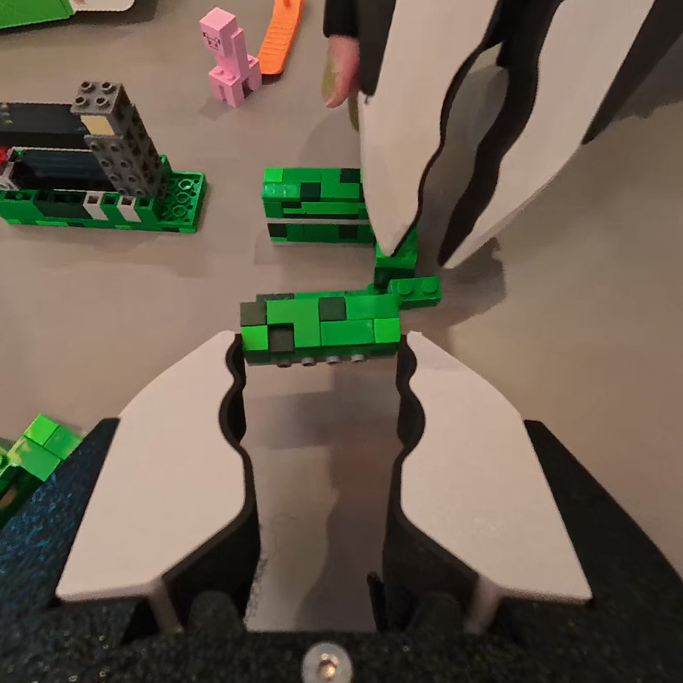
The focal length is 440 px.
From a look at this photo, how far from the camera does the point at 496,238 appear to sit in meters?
0.213

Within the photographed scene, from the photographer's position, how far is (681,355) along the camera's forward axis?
0.618 feet

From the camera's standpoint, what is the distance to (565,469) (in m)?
0.082

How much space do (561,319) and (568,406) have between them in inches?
1.55

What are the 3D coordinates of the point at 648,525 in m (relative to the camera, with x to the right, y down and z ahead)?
(0.111, 0.068, 0.160)

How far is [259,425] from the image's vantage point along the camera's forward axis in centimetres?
17.4

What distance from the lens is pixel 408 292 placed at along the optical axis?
0.468 feet

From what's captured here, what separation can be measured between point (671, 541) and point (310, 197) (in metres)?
0.186

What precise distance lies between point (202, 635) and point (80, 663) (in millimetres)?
15

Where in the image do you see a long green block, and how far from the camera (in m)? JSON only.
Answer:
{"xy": [320, 323], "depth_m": 0.132}

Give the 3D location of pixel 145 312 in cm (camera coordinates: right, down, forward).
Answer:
(-8.9, -1.2, 19.5)

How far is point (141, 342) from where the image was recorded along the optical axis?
0.619ft

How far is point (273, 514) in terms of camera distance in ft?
0.524

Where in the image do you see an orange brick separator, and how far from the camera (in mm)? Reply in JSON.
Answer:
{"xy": [280, 27], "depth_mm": 267}

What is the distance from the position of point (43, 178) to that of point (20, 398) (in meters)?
0.103

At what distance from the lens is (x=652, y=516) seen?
6.35 inches
